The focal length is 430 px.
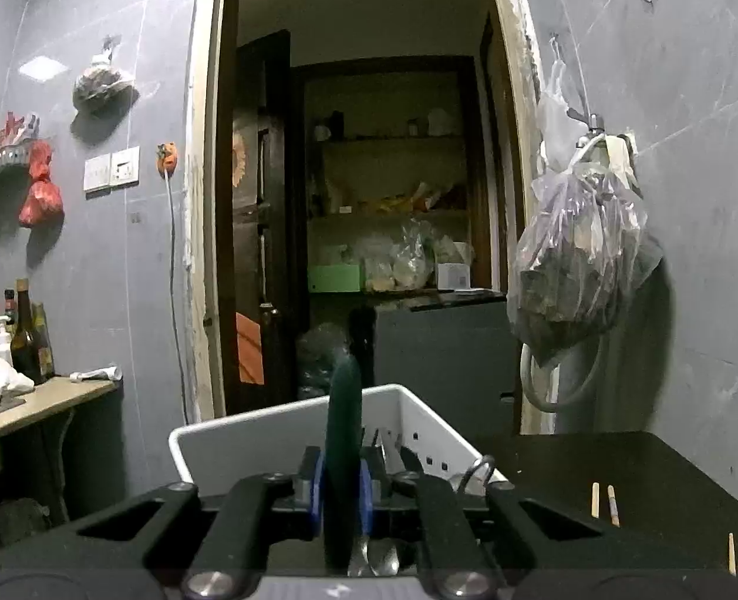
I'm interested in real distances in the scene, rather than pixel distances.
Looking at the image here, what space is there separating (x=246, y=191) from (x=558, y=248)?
4.656ft

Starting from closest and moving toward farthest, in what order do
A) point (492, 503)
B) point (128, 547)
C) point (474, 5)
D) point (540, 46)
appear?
point (128, 547) → point (492, 503) → point (540, 46) → point (474, 5)

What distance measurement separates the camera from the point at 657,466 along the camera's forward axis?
17.07 inches

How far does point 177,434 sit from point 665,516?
0.44m

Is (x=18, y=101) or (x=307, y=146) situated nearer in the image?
(x=18, y=101)

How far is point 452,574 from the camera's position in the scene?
54 mm

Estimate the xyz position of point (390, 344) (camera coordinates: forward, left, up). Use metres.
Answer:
(1.236, -0.060, -0.126)

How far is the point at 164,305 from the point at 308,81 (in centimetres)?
172.9

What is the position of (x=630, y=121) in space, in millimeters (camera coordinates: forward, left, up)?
(605, -443, 314)

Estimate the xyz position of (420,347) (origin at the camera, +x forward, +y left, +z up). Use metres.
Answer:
(1.228, -0.144, -0.131)

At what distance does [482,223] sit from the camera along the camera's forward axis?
6.526 feet

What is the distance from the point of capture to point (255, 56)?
1.63 metres

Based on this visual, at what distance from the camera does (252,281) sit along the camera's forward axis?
1694 mm

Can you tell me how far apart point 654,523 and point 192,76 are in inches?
45.56

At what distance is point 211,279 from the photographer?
3.031ft

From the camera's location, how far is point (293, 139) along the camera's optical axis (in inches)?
71.63

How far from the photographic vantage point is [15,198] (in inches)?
37.08

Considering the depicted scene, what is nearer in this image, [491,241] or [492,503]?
[492,503]

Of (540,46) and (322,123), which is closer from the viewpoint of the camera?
(540,46)

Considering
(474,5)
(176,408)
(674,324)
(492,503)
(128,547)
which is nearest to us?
(128,547)

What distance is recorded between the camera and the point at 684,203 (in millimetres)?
477

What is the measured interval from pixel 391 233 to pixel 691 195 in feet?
5.62

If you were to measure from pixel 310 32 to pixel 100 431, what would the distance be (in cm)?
191.2
